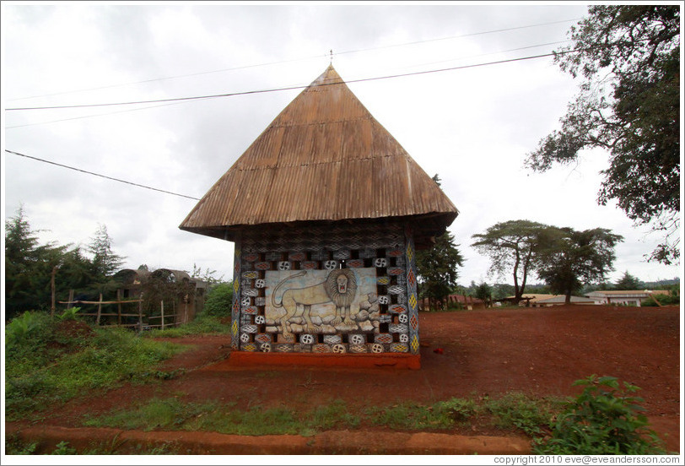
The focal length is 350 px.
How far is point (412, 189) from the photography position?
21.9 ft

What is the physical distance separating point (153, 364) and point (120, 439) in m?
4.03

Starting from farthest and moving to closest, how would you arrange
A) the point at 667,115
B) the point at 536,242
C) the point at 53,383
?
the point at 536,242 → the point at 667,115 → the point at 53,383

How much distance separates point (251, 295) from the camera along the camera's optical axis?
7430 millimetres

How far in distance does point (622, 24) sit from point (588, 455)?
12497mm

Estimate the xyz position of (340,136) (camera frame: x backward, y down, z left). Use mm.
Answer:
(-8125, -2267, 50)

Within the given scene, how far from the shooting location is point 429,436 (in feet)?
12.8

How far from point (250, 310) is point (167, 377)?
195cm

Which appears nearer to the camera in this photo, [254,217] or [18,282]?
[254,217]

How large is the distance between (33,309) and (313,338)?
604 inches

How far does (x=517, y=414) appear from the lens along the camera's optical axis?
4.26 metres

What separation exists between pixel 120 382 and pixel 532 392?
720cm

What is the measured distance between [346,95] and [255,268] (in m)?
4.95

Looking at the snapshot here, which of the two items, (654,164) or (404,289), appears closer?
(404,289)

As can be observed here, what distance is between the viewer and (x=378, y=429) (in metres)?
4.21

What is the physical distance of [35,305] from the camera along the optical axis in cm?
1520

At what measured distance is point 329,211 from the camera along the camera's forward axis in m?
6.64

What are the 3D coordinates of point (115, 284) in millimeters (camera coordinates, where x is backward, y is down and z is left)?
(-16438, 2424, 10756)

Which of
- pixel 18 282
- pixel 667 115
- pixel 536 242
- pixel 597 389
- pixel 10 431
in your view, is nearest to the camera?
pixel 597 389

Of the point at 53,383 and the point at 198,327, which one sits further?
the point at 198,327

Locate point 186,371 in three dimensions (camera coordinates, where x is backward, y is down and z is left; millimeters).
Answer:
(-7062, 2814, 3176)

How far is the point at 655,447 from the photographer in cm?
327

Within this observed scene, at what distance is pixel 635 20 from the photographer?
10.0 m
